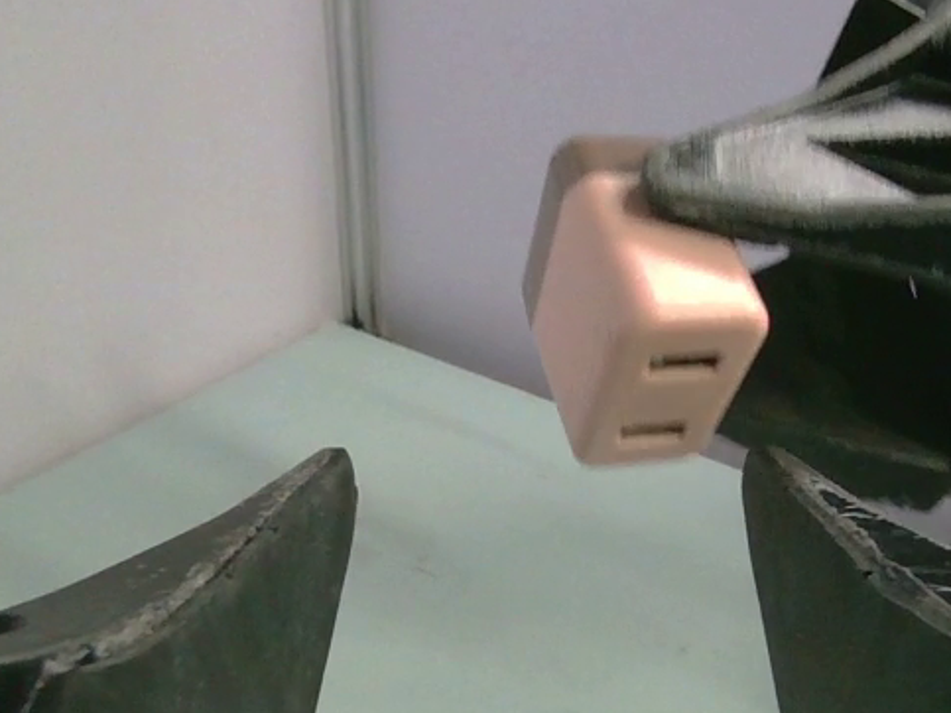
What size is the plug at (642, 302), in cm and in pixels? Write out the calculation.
Actual span ≈ 5.8 cm
Opposite edges: (588, 138), (693, 454)
Apparent span = √((693 − 588)² + (454 − 138)²) = 333 px
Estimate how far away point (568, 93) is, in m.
0.728
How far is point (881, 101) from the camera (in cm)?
16.1
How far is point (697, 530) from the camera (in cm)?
64.8
